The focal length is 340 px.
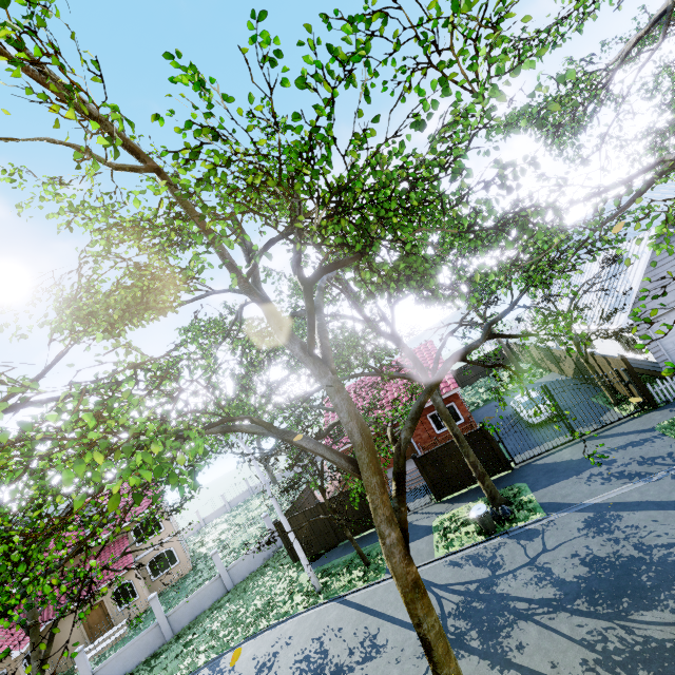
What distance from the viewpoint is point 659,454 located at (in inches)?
480

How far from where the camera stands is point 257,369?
899cm

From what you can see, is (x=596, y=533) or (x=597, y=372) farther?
(x=597, y=372)

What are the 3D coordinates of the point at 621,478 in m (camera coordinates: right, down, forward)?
(10.20, 5.05, 12.11)

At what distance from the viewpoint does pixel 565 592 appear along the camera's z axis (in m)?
9.18

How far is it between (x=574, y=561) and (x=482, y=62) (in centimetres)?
1269

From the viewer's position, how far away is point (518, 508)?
13.5m

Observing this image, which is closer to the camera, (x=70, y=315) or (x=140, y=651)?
(x=70, y=315)

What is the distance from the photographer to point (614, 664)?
7.09m

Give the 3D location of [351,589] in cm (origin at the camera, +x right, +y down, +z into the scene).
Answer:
(61, 1081, 1451)

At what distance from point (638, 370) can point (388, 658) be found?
1882 cm

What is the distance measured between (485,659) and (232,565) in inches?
701

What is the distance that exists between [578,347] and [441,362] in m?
8.60

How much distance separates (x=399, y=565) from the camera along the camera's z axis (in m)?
5.63

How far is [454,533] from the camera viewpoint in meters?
14.3

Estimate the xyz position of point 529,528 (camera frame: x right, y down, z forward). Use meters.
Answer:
(6.98, 6.94, 12.24)

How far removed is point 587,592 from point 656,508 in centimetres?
362

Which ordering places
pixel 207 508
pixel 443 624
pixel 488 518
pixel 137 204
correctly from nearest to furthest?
pixel 137 204
pixel 443 624
pixel 488 518
pixel 207 508

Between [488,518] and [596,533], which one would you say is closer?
[596,533]

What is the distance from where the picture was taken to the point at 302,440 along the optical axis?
6.83 metres

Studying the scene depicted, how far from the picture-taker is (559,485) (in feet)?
44.2

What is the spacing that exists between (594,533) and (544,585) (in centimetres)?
244

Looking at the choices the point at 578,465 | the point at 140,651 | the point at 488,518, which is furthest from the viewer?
the point at 140,651
